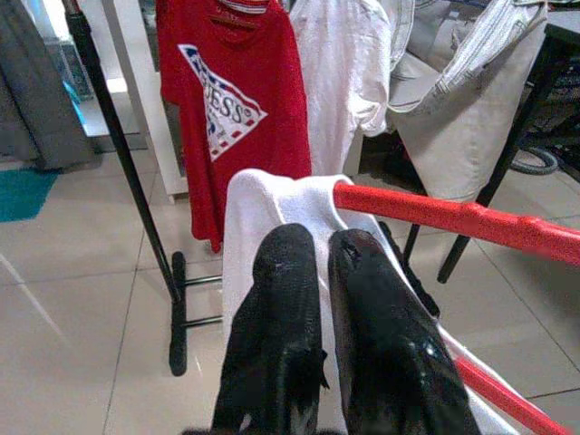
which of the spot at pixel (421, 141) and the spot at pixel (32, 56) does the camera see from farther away the spot at pixel (32, 56)
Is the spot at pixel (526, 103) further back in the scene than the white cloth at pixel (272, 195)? yes
